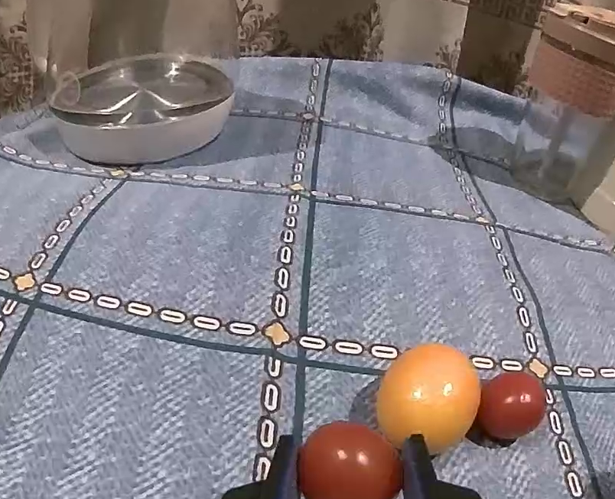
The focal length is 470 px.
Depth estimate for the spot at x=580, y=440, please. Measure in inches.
6.8 in.
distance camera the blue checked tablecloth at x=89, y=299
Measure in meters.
0.200 m.
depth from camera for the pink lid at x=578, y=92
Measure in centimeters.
30.8 cm.
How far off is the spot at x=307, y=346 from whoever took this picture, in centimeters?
19.8 cm.
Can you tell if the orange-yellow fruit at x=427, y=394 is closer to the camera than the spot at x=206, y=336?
Yes.
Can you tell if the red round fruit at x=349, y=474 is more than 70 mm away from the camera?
Yes.
